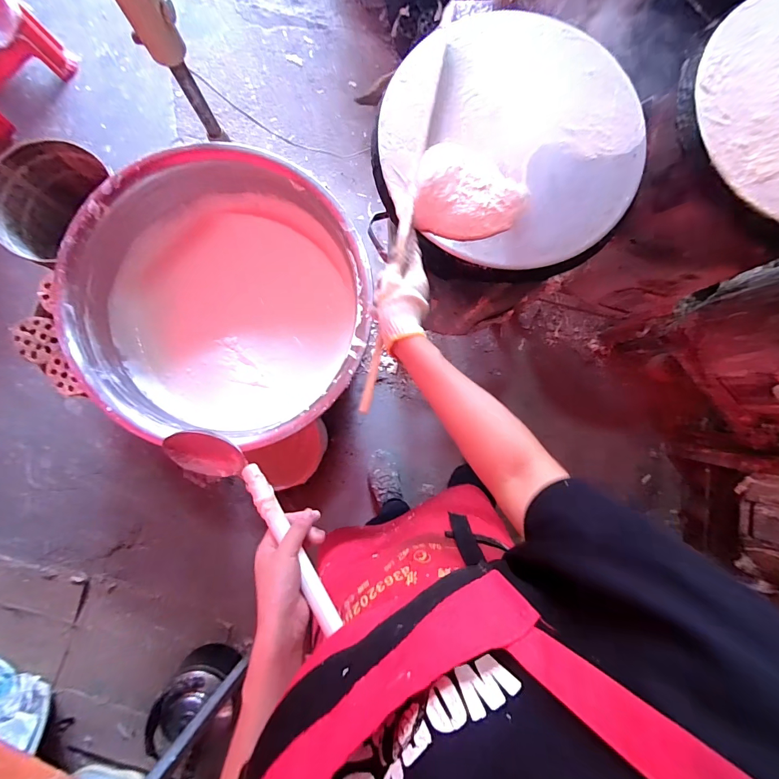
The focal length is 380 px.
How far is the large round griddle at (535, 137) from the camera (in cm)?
53.2
